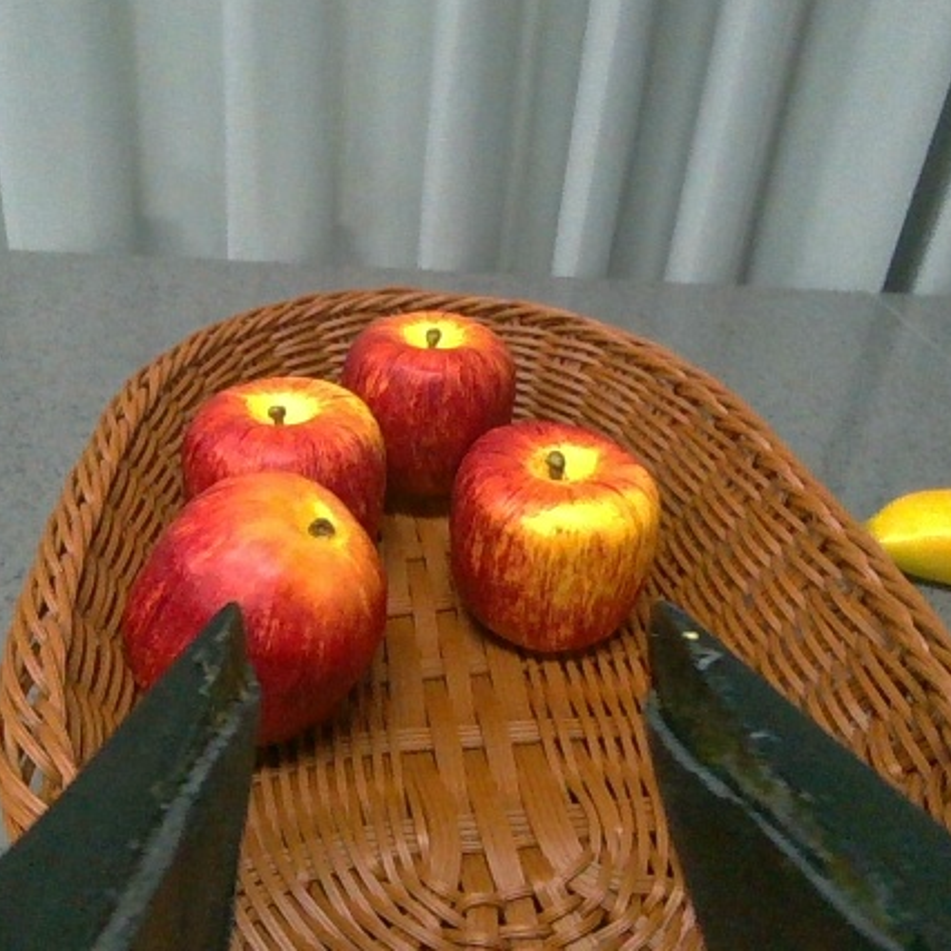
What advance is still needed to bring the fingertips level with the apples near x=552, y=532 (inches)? 5.5 inches
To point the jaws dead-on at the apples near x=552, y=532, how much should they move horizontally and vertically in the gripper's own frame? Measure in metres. right by 0.053 metres and down by 0.093 metres
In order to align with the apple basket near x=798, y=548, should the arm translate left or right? right
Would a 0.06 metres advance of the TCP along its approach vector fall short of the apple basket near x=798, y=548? yes
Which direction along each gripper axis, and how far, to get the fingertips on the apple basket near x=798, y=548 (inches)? right by 5.2 inches, down by 4.1 inches and forward by 5.8 inches
